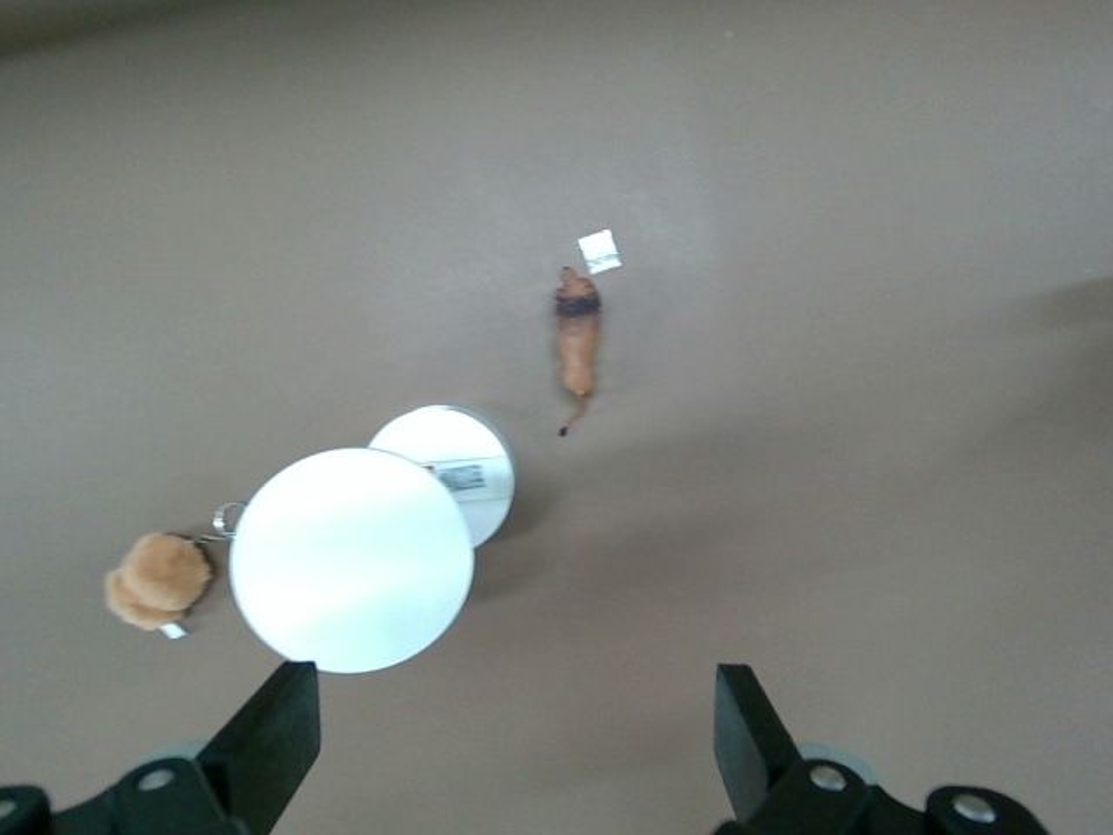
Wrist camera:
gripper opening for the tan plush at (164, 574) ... 77 mm
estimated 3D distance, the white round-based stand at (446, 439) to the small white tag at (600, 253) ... 192 mm
